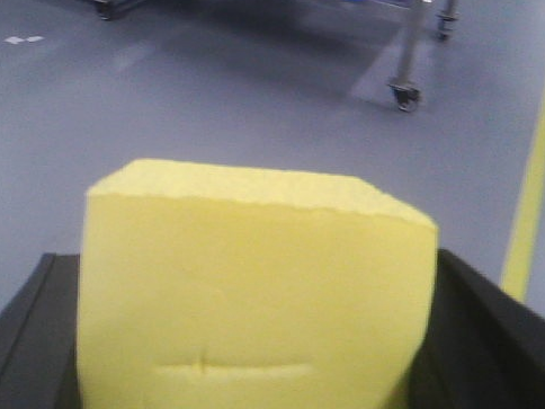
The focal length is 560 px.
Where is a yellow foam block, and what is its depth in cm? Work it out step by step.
Position in the image: (251, 293)
Edge pixels: (79, 292), (432, 292)
Apparent size = 432 - 79 = 353 px
Physical size ≈ 5.6 cm
Depth = focal length * physical size / apparent size = 560 * 5.6 / 353 = 8.9 cm
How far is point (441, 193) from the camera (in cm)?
164.1
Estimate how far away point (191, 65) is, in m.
2.23
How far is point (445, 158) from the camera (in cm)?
177.6
